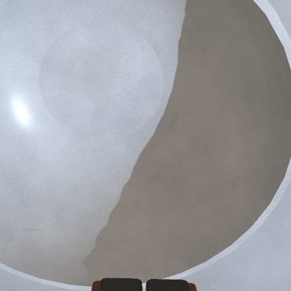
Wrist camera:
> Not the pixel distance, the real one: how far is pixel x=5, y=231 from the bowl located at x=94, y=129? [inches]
3 in
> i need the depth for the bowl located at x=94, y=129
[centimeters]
23 cm
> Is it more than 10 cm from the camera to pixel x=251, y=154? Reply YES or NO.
YES
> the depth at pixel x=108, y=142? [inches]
9 in
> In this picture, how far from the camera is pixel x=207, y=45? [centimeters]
20 cm
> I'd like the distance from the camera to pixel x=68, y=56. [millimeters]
214 mm
